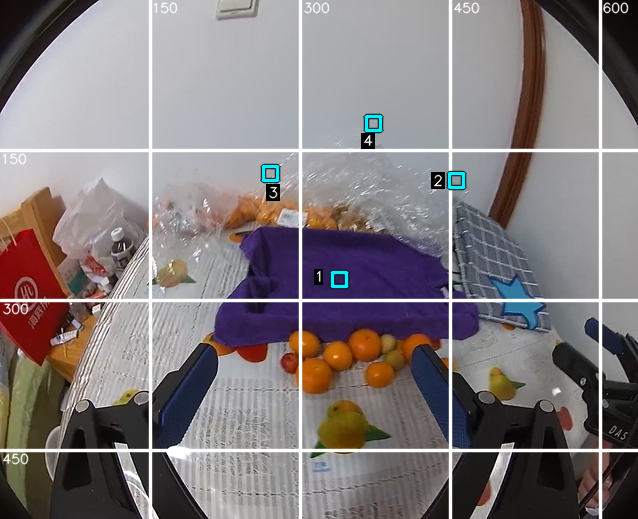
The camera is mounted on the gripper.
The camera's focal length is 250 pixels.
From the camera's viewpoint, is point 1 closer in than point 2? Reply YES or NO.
YES

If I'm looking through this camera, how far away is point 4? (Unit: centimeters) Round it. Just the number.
47

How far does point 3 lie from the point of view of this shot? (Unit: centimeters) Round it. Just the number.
49

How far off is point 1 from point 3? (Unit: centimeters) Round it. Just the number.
28

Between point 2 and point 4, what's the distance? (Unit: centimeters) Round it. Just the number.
30

